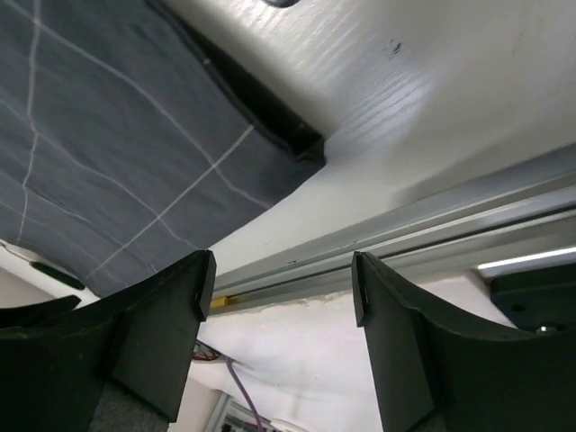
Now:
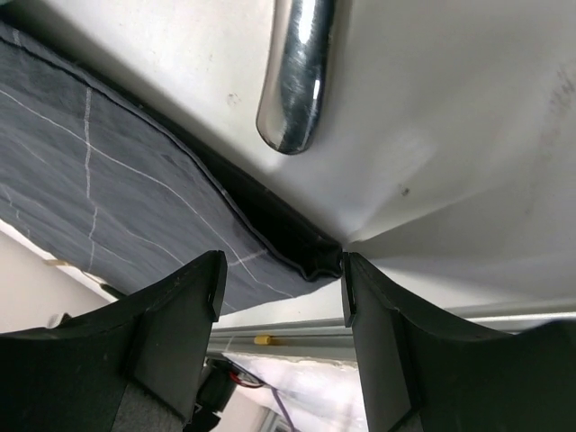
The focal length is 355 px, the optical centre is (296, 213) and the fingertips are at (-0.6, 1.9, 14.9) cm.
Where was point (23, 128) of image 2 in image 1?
out of view
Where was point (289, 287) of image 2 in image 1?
[269, 183]
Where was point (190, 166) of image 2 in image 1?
[167, 36]
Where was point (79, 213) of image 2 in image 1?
[12, 151]
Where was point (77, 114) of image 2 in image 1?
out of view
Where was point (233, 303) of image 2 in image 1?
[196, 240]
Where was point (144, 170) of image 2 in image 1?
[105, 57]
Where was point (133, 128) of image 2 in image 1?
out of view
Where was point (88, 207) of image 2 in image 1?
[24, 138]
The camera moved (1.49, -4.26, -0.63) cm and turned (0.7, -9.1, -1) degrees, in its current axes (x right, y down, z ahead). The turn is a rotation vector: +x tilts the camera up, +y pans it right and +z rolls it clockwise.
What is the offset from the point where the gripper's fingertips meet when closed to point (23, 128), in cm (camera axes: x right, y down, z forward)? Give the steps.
Same point in image 1: out of view, so can't triangulate
Depth by eye ≈ 17.1 cm
Right of the camera ≈ -13.3 cm
Down from the camera ≈ -4.2 cm
Offset = (right, down, depth) − fingertips = (-13.3, -4.2, 17.1) − (-0.6, 1.9, 14.9) = (-12.7, -6.1, 2.2) cm
Between the fingers? no
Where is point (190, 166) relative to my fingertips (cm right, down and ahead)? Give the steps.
Same point in image 1: (167, 36)
Lens distortion: small
With the camera's turn undone = (167, 36) rotated by (-0.7, 9.1, 1) degrees = (231, 47)
Shift in y = 47 − 166 = -119 px
Pixels from centre = 47 − 213 = -166 px
Depth = (focal length × move down − pixels from centre × move ahead) ÷ shift = (355 × (-4.26) − (-166) × (-0.63)) ÷ (-119) = (-1512.3 − 104.58) ÷ (-119) = -1616.88 ÷ (-119) = 13.6 cm
Right of the camera = (x − centre x) × depth ÷ focal length = (190 − 296) × 13.6 ÷ 355 = -4.1 cm
Down from the camera = (y − centre y) × depth ÷ focal length = (166 − 213) × 13.6 ÷ 355 = -1.8 cm
Offset = (right, down, depth) − fingertips = (-4.1, -1.8, 13.6) − (-0.6, 1.9, 14.9) = (-3.5, -3.7, -1.3) cm
Between the fingers? no
